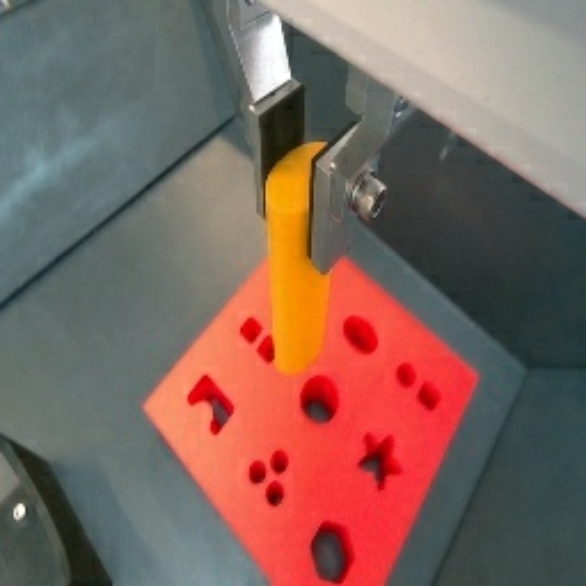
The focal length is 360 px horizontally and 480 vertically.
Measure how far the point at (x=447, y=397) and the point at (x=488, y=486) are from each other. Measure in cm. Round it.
They're about 8 centimetres apart.
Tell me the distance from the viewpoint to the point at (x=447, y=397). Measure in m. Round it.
Around 0.34 metres.
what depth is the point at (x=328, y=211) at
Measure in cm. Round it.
It's 12 centimetres away.
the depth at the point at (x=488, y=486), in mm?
Depth: 344 millimetres.
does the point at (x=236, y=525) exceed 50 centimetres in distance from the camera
Nope.
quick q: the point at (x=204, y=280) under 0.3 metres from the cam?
Nope.
